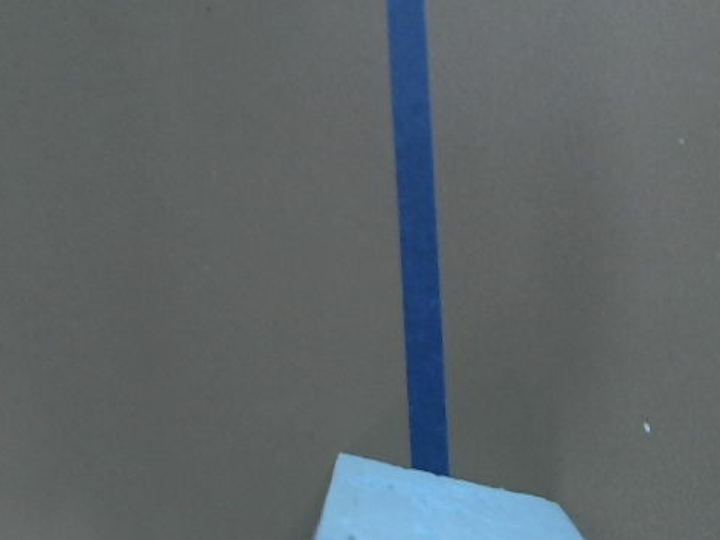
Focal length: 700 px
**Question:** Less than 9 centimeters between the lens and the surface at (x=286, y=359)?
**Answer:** No

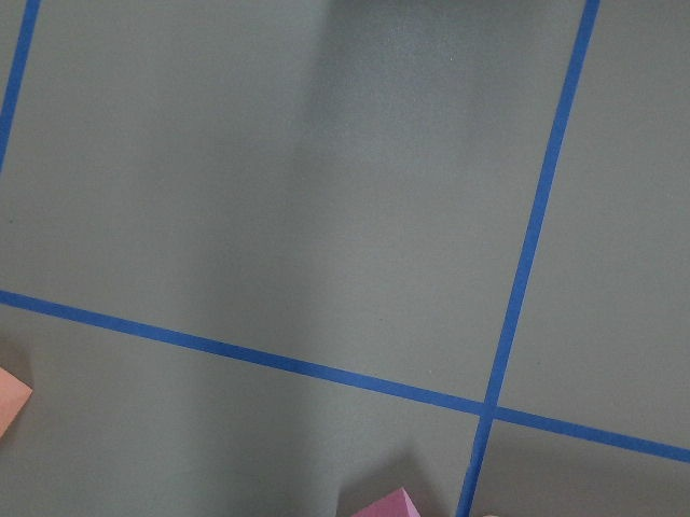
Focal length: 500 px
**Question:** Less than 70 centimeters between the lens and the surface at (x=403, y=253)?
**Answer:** Yes

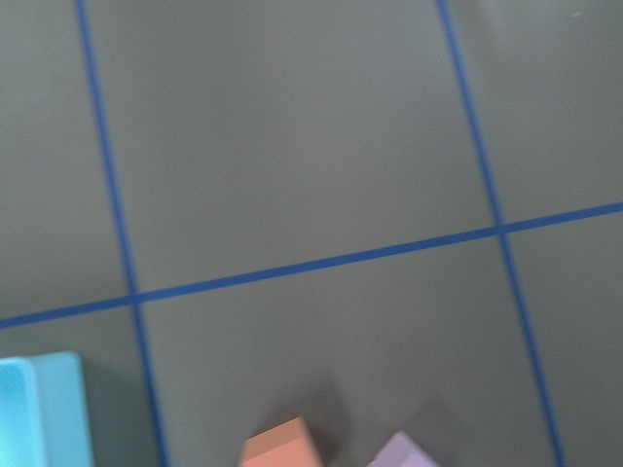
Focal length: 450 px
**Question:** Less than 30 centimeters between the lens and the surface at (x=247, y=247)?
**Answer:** No

